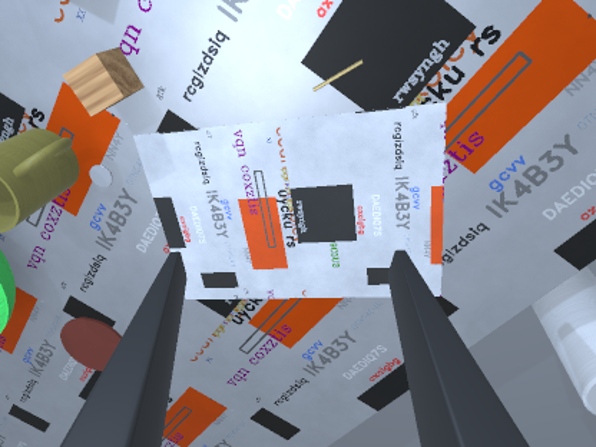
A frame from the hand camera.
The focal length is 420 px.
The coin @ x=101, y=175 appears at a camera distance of 44cm.
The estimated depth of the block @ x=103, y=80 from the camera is 35cm.
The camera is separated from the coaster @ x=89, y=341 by 57cm.
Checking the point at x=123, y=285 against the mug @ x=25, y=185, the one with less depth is the mug @ x=25, y=185.
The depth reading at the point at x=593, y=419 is 177cm.
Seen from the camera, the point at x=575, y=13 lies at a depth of 32cm.
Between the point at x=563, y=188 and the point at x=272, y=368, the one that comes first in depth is the point at x=563, y=188.
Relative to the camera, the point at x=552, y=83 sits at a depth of 35cm.
